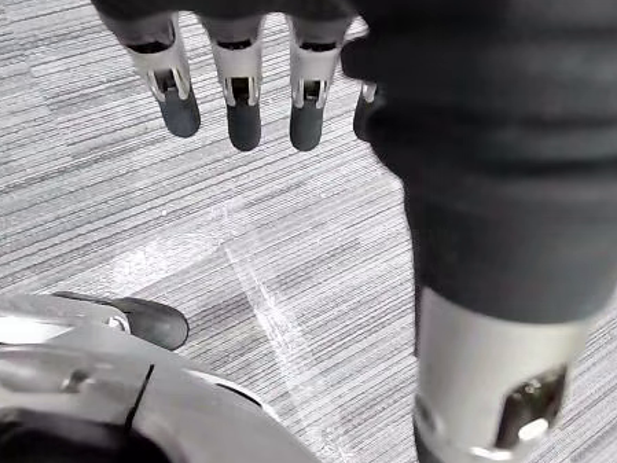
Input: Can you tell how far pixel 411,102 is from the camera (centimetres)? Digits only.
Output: 5.8
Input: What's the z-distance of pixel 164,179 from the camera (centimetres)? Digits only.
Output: 54.5
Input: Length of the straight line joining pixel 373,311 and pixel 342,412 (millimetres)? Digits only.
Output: 161
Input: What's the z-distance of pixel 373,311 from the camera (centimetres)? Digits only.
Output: 64.6
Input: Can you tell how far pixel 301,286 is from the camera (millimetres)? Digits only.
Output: 609
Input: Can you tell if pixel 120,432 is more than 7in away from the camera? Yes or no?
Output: no
